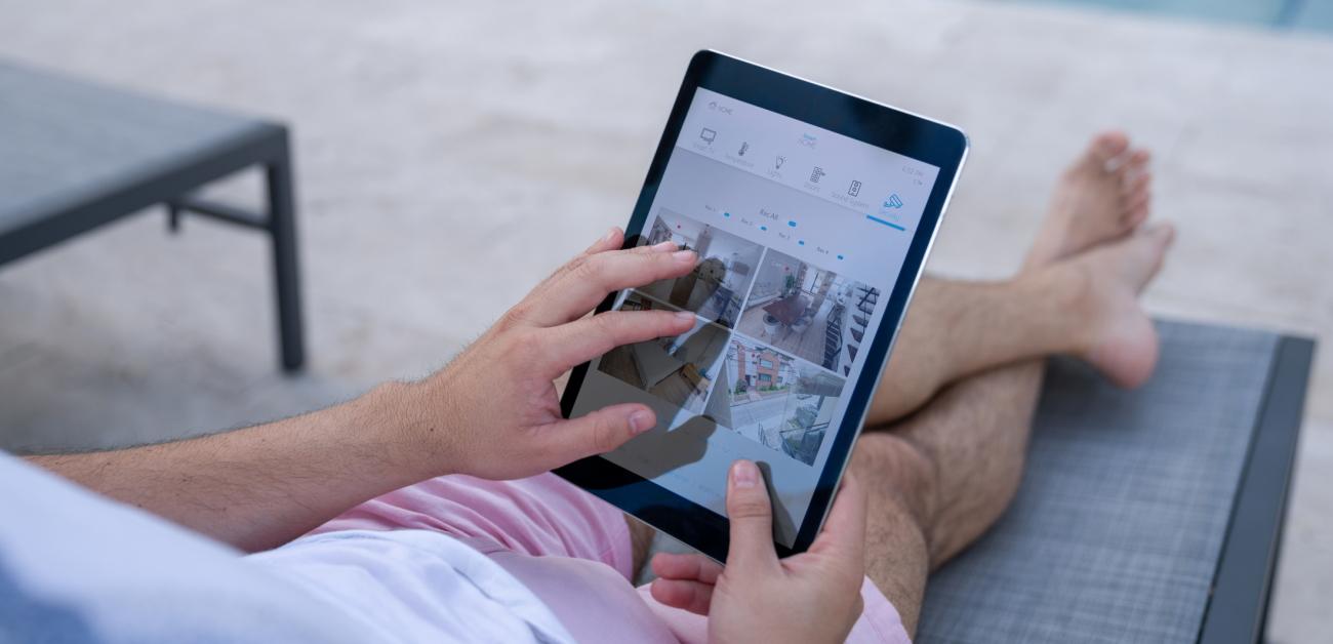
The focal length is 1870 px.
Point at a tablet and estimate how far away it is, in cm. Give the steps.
Location: (765, 294)
Edge pixels: (681, 538), (838, 91)
Apparent size = sqrt((838 - 681)**2 + (538 - 91)**2) = 474 px
Physical size ~ 23.5 cm
Depth = focal length * physical size / apparent size = 1870 * 23.5 / 474 = 92.7 cm
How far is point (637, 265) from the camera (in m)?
0.871
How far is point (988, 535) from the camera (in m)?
1.158
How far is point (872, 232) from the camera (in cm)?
91.3
